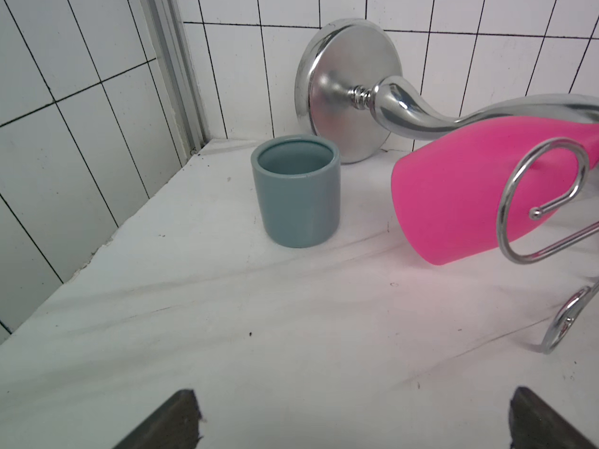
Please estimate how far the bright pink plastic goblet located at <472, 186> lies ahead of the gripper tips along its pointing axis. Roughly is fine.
About 106mm.
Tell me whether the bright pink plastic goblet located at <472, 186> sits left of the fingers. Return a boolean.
False
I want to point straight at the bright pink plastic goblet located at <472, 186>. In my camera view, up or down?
Up.
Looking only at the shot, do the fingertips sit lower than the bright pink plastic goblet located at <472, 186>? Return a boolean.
True.
